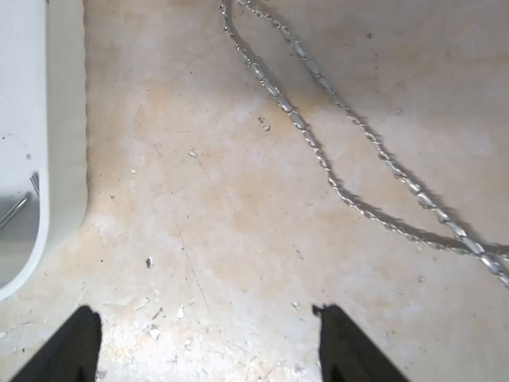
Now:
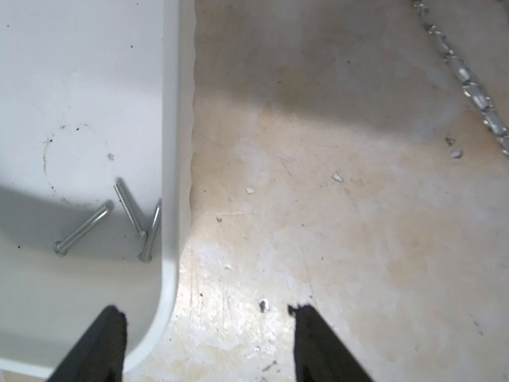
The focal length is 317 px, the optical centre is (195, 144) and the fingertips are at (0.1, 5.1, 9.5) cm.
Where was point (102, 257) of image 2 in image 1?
[22, 239]
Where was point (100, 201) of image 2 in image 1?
[21, 193]
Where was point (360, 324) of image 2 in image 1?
[220, 265]
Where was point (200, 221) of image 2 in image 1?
[98, 200]
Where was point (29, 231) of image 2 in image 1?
out of view
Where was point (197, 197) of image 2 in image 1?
[94, 181]
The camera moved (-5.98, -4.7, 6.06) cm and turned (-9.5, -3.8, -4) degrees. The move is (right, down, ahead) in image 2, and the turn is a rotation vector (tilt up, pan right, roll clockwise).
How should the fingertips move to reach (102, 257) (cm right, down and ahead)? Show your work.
In image 1: (22, 239)
Lens distortion: small
With the camera's turn undone = (22, 239) rotated by (9.5, 3.8, 4) degrees = (49, 171)
Disparity in y = 171 - 257 = -86 px
Pixels from centre = 171 - 144 = 27 px
Depth = (focal length * move down - pixels from centre * move ahead) / disparity = (317 * (-4.7) - 27 * 6.06) / (-86) = (-1489.9 - 163.62) / (-86) = -1653.52 / (-86) = 19.2 cm
Right of the camera: about -5.6 cm
Down from the camera: about 6.4 cm
From the fingertips = (right, down, depth) - fingertips = (-5.6, 6.4, 19.2) - (0.1, 5.1, 9.5) = (-5.7, 1.3, 9.7) cm
Would closing now pinch that exact spot? no
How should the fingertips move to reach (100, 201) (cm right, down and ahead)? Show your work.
In image 1: (21, 193)
Lens distortion: small
With the camera's turn undone = (21, 193) rotated by (9.5, 3.8, 4) degrees = (48, 128)
Disparity in y = 128 - 201 = -73 px
Pixels from centre = 128 - 144 = -16 px
Depth = (focal length * move down - pixels from centre * move ahead) / disparity = (317 * (-4.7) - (-16) * 6.06) / (-73) = (-1489.9 - (-96.96)) / (-73) = -1392.94 / (-73) = 19.1 cm
Right of the camera: about -5.7 cm
Down from the camera: about 3.2 cm
From the fingertips = (right, down, depth) - fingertips = (-5.7, 3.2, 19.1) - (0.1, 5.1, 9.5) = (-5.8, -1.9, 9.6) cm
Would closing now pinch that exact spot? no
